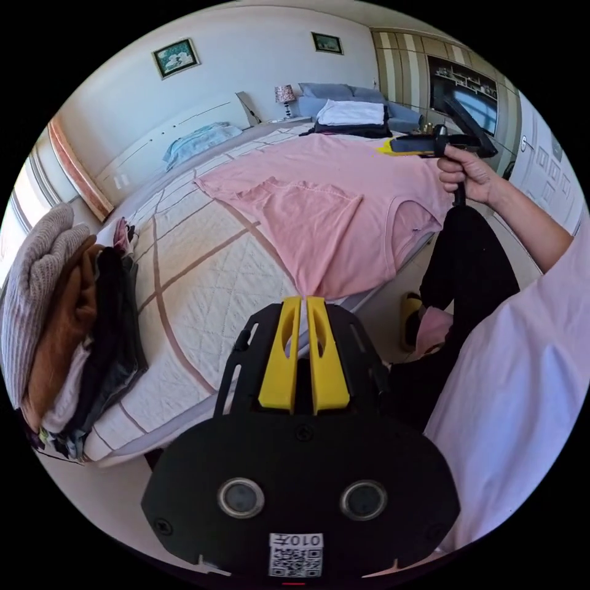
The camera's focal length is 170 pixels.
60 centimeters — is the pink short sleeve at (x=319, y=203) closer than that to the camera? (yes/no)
Yes.

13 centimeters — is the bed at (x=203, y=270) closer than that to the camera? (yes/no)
No.

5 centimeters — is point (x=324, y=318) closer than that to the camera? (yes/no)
No.

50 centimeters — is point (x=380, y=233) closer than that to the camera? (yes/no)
Yes.

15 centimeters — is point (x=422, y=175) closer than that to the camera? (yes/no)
No.

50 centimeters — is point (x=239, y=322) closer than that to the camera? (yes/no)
Yes.

